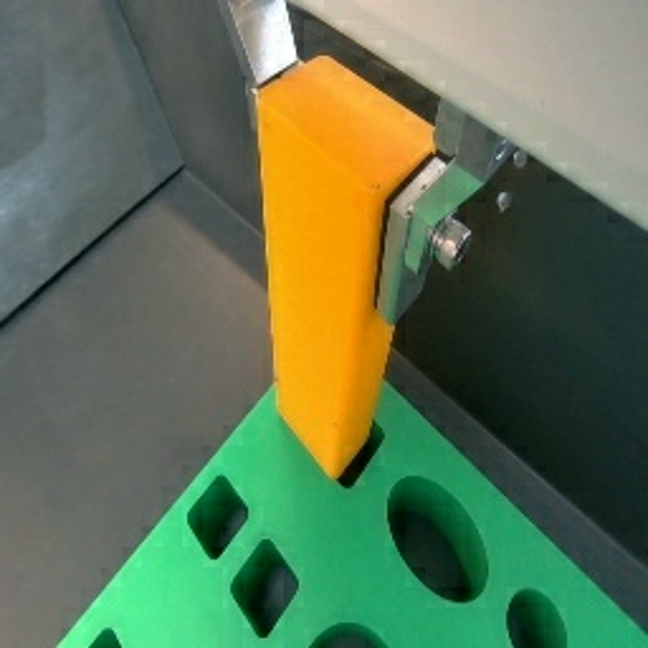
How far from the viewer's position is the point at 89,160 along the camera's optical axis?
0.391 meters

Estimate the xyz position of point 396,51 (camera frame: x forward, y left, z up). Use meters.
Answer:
(0.084, -0.017, 0.044)

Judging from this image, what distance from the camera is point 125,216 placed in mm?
409

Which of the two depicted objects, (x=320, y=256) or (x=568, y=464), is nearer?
(x=320, y=256)

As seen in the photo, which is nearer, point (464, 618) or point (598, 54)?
point (598, 54)

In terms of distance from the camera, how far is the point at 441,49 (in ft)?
0.252

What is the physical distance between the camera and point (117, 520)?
27.3cm

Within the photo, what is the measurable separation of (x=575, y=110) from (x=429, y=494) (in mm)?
198

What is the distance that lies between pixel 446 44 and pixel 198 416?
0.272 meters

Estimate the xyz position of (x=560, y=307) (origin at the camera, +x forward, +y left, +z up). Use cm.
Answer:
(22.3, -13.9, 0.7)

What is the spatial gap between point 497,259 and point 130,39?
15.82 inches

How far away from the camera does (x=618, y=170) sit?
0.212 feet

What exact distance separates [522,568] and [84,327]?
1.173 feet

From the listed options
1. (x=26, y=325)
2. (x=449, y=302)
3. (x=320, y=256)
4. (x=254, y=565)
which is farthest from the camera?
(x=26, y=325)

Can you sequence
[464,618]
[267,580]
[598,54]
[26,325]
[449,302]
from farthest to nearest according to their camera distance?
[26,325] > [449,302] > [267,580] > [464,618] > [598,54]

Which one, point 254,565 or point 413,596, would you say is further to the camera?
point 254,565

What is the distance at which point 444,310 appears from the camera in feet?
0.899

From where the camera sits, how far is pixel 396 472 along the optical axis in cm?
22.4

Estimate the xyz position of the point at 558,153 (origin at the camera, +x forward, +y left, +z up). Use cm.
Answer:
(7.0, -4.3, 2.3)

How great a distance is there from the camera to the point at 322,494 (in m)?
0.222

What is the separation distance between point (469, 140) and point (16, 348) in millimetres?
394

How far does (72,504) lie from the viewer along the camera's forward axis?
28.0 centimetres

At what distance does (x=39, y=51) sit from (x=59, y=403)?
25.6cm
